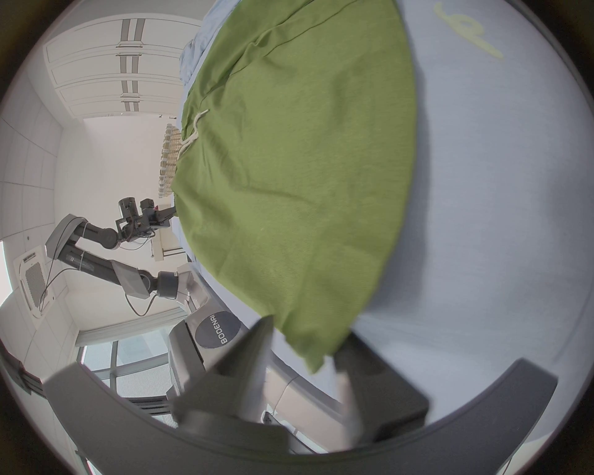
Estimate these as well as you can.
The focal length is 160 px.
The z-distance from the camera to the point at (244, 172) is 127 mm.
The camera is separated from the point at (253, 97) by 112 mm.
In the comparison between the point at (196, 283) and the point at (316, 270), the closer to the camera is the point at (316, 270).
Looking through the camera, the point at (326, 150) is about 81 mm away.
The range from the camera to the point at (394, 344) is 69 mm.
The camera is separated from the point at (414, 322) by 61 mm.
